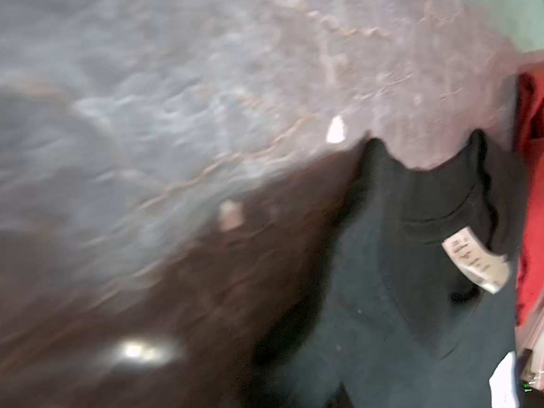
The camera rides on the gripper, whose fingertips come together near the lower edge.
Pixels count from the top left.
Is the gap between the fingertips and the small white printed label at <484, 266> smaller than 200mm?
yes
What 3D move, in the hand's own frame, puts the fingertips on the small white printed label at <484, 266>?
right: 109mm, then down: 20mm, then forward: 94mm
